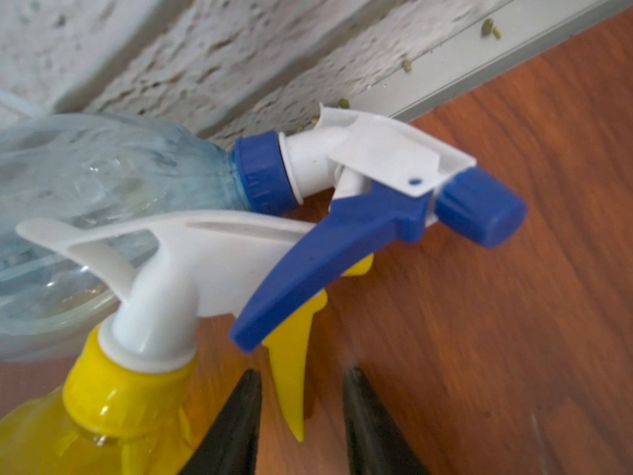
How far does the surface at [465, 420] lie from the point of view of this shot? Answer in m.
0.090 metres or so.
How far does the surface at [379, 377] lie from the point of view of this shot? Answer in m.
0.105 metres or so.
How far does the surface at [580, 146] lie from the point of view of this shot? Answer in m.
0.088 metres or so.
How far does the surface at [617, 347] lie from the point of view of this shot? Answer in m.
0.078 metres or so.
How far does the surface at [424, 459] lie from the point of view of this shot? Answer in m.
0.093 metres or so.
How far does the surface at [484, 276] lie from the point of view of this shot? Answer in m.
0.095 metres or so.
